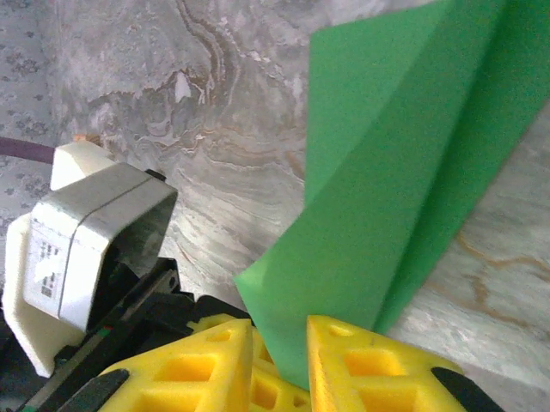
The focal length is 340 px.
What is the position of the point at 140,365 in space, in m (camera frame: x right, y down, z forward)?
(-0.027, 0.032, 0.066)

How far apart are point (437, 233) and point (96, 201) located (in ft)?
0.32

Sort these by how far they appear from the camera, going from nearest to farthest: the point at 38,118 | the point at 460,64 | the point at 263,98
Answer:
1. the point at 460,64
2. the point at 263,98
3. the point at 38,118

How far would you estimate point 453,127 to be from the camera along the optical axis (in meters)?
0.09

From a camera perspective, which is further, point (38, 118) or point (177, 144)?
point (38, 118)

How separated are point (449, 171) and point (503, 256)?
0.03 metres

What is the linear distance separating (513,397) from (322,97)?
0.11 m

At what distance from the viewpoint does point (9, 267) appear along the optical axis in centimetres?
9.5

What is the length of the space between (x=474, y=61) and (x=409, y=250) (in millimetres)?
53

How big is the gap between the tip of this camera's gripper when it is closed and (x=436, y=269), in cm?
5.1

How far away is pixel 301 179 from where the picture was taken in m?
0.14

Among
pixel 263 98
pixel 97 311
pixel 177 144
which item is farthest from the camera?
pixel 177 144

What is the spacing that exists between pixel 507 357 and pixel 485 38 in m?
0.08

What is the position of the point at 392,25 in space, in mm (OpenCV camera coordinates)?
(33, -52, 95)

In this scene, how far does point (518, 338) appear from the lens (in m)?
0.09

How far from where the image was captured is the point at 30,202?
2.056 ft

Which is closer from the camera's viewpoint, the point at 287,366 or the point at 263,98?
the point at 287,366

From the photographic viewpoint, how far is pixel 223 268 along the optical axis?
0.656 ft

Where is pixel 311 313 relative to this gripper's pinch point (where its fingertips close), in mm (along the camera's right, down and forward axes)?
(9, -4, 5)

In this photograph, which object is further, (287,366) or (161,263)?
(161,263)

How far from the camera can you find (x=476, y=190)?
0.09m

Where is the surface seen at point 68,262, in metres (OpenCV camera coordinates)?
(-0.056, 0.015, 0.089)

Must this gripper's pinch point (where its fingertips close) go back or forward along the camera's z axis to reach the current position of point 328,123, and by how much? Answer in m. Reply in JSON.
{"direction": "forward", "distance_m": 0.027}

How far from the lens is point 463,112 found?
0.282 feet

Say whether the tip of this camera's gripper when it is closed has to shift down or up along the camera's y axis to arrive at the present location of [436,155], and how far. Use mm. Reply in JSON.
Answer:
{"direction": "up", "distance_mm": 49}

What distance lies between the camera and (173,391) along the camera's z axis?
0.06 m

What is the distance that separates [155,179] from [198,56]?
10.7 centimetres
